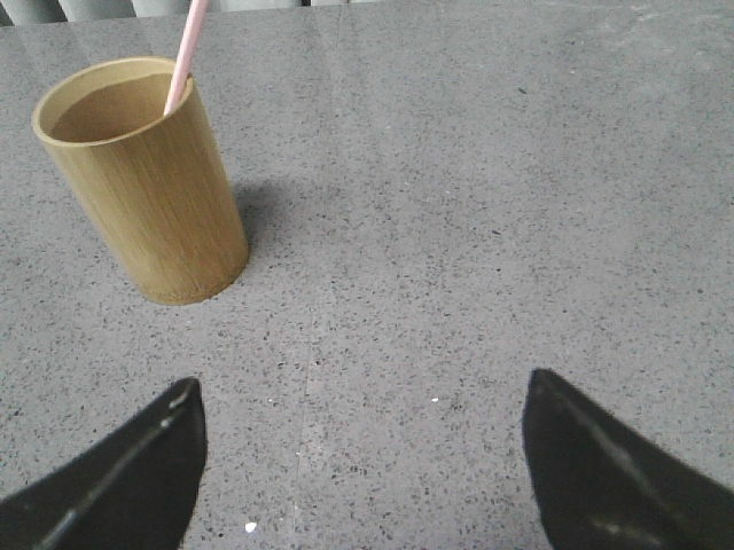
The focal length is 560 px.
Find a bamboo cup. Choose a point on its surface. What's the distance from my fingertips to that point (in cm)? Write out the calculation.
Where the fingertips would meet: pixel (377, 416), depth ≈ 11.7 cm
Bamboo cup: pixel (143, 171), depth ≈ 27.9 cm
Forward = object depth - fingertip depth = 27.9 - 11.7 = 16.2 cm
Right of the fingertips ≈ -11.1 cm
Down from the fingertips ≈ -7.6 cm
Straight-line distance = sqrt(forward^2 + right^2 + down^2) = sqrt(16.2^2 + (-11.1)^2 + (-7.6)^2) = 21.1 cm
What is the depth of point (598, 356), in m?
0.314
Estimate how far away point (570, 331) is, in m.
0.326
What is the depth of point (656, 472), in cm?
7.6
